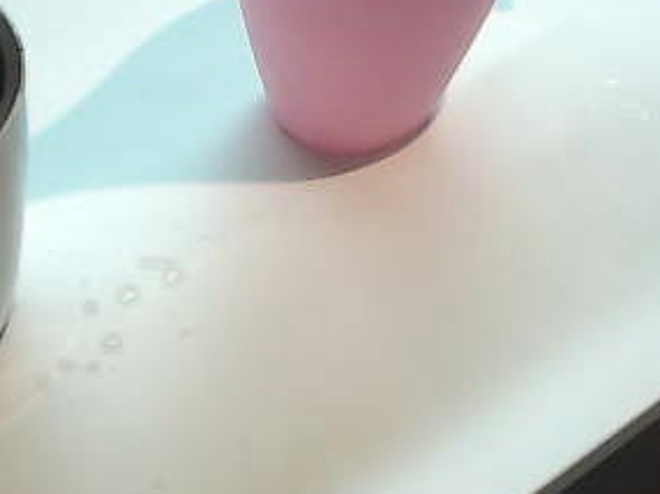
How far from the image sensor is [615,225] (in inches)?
18.94

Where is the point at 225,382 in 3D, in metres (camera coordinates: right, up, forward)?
(-0.041, -0.052, 0.407)

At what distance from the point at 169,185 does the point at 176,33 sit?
10.7cm

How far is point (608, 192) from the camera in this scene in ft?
1.619

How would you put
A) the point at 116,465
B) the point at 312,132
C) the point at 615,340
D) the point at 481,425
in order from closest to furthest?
the point at 116,465
the point at 481,425
the point at 615,340
the point at 312,132

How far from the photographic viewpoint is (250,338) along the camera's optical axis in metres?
0.421

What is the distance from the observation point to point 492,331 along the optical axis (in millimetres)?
437

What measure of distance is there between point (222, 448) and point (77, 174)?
0.152 metres

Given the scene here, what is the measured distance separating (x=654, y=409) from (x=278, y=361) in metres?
0.146

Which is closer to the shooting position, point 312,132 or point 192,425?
point 192,425

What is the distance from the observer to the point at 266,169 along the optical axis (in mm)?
481

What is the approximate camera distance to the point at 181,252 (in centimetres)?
44.5

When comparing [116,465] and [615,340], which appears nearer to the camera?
[116,465]

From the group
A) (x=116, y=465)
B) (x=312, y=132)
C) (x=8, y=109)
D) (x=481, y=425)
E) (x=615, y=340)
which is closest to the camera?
(x=8, y=109)

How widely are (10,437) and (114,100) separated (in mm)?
184

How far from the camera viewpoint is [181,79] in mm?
513

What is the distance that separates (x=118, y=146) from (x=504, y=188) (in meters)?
0.179

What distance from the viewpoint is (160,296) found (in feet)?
1.406

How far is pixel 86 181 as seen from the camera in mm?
464

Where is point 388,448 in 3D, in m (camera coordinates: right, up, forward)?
(0.021, -0.075, 0.397)

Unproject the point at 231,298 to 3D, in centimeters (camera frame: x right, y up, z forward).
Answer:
(-4.1, -2.2, 43.2)

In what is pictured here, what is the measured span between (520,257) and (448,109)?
0.308 feet

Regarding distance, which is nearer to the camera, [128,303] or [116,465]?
[116,465]
